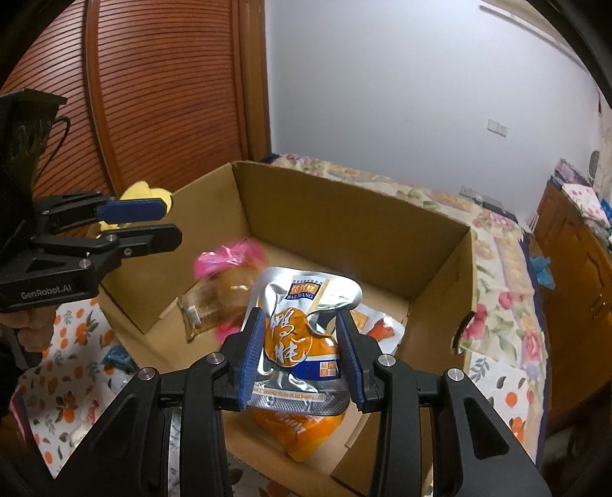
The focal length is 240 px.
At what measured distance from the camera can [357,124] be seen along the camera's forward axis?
1665 mm

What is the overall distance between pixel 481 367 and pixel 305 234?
0.925 feet

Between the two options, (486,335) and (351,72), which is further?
(351,72)

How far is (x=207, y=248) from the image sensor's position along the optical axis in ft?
0.992

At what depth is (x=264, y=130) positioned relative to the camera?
1.931m

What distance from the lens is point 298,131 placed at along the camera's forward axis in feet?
6.383

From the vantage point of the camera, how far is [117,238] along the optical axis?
4.15 inches

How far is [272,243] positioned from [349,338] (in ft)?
0.881

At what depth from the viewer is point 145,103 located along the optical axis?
56.9 centimetres

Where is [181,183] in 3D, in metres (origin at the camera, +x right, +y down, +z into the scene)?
(-0.494, -0.292, 0.864)

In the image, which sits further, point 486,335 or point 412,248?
point 486,335

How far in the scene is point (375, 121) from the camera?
1.573 m

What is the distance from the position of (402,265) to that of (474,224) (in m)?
0.936

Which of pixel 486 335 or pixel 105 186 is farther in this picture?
pixel 105 186

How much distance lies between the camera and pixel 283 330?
112 mm

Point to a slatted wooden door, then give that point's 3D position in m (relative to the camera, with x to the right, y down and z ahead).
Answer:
(152, 88), at (-0.525, -0.591, 0.562)

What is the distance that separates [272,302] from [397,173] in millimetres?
1964

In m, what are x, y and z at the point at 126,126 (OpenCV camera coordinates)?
(-0.586, -0.430, 0.551)
